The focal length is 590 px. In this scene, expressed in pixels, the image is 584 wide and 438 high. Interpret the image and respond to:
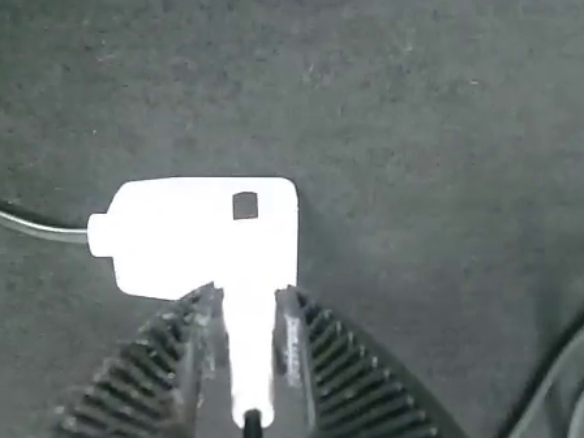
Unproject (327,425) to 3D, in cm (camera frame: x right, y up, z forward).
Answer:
(0.6, -3.2, 9.3)

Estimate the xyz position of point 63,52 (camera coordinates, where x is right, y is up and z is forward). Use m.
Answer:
(-0.060, 0.043, 0.155)

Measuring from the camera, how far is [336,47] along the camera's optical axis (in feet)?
0.519

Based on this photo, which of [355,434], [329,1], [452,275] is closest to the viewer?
[355,434]

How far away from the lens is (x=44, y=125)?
16.3cm

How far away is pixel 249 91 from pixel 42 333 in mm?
103

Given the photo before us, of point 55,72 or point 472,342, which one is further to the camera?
point 472,342

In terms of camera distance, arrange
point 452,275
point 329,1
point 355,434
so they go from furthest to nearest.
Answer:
point 452,275
point 329,1
point 355,434

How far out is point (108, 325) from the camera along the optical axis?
7.47 inches

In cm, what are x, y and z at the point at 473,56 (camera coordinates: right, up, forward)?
(4.9, 4.4, 16.1)

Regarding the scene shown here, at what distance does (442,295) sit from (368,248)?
0.101 feet

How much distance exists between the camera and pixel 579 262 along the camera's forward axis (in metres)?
0.190

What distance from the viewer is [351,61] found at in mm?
160

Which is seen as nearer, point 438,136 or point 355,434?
point 355,434

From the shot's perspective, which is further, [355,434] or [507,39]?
[507,39]

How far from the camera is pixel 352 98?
16.4 centimetres

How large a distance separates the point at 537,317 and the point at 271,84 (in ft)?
0.383

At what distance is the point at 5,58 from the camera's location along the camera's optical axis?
0.155 meters

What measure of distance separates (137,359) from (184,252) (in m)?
0.060

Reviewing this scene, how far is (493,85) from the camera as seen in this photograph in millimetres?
165

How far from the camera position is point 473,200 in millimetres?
179

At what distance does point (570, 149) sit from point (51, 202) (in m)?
0.151
